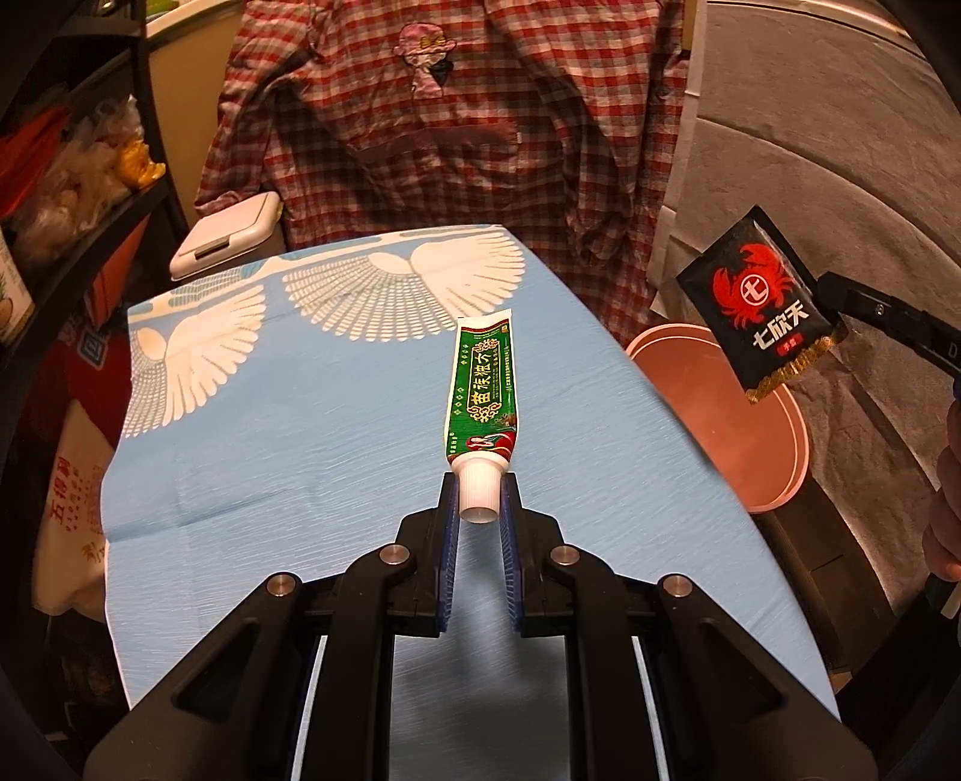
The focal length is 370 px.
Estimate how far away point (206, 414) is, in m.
0.249
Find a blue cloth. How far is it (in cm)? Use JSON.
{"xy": [305, 459], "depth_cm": 23.0}
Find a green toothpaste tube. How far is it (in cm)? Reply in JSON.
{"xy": [482, 402], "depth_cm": 13.5}
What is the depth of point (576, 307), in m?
0.332
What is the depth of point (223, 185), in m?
0.494
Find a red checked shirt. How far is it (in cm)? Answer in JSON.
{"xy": [535, 118], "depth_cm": 46.3}
